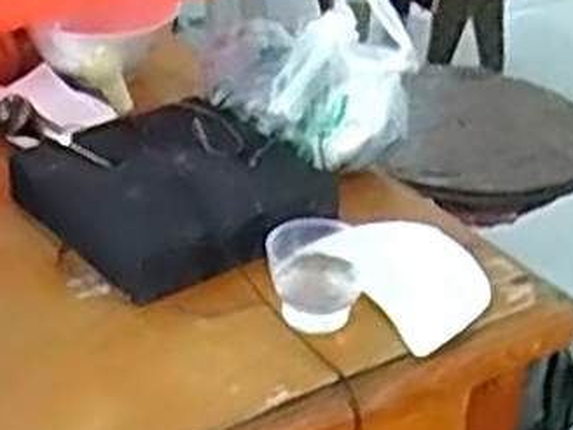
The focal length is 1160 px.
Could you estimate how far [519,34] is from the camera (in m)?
2.41

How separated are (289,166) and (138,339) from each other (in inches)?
5.83

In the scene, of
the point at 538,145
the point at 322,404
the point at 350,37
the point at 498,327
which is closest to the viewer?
the point at 322,404

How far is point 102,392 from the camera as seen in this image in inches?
22.78

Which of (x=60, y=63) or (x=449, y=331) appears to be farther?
(x=60, y=63)

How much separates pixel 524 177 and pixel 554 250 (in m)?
0.09

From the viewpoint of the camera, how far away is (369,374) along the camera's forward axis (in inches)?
23.85

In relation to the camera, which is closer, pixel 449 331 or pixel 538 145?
pixel 449 331

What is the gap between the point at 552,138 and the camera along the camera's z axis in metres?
1.17

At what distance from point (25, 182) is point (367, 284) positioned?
0.22 metres

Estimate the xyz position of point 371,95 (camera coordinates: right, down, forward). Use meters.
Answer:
(0.052, -0.075, 0.734)

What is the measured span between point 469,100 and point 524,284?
564 millimetres

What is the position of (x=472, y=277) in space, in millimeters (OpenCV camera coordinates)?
(105, 35, 675)

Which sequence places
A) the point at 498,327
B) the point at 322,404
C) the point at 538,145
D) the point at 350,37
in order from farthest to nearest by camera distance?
the point at 538,145 → the point at 350,37 → the point at 498,327 → the point at 322,404

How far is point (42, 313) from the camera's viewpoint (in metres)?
0.63

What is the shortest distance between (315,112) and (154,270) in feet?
0.56

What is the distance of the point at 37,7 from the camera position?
30.72 inches

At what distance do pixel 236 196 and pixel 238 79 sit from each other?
0.451 ft

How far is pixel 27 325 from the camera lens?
0.62m

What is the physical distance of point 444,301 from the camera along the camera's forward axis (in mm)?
646

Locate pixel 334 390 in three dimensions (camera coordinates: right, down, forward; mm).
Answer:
(24, 88, 592)

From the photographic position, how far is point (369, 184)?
0.77m
